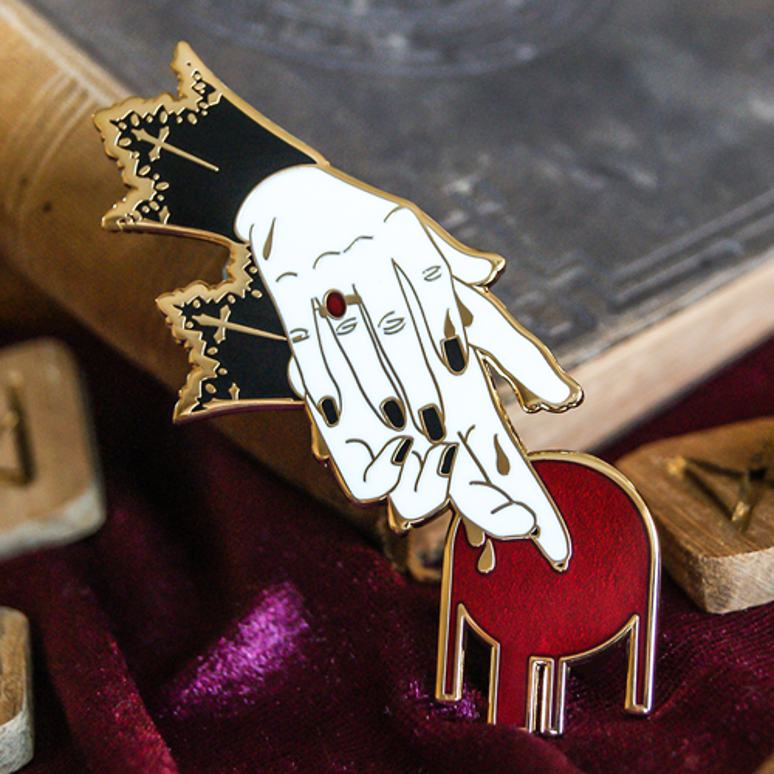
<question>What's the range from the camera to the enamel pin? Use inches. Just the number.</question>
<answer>3.4</answer>
